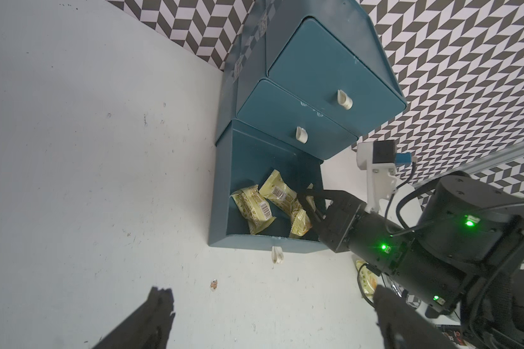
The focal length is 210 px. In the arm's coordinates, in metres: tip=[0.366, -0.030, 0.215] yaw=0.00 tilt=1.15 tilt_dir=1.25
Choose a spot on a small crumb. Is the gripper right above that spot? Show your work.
Small crumb: pixel (213, 284)
Going straight down, the gripper lands at: (155, 307)
Error right in the picture ≈ 0.066 m
Error up in the picture ≈ 0.025 m
Picture right, in the arm's axes = (cos(yaw), sin(yaw)) = (cos(0.00), sin(0.00)) = (1.000, 0.000)
Picture up, in the arm's axes = (-sin(yaw), cos(yaw)) = (0.000, 1.000)
Move = error right × picture right + error up × picture up = 0.066 × (1.000, 0.000) + 0.025 × (0.000, 1.000) = (0.066, 0.025) m
New position = tip + move = (0.366, -0.030) + (0.066, 0.025) = (0.432, -0.005) m
Length of the move = √(0.066² + 0.025²) = 0.071 m
Lined up (within 0.02 m)? 0.071 ≥ 0.02, so no
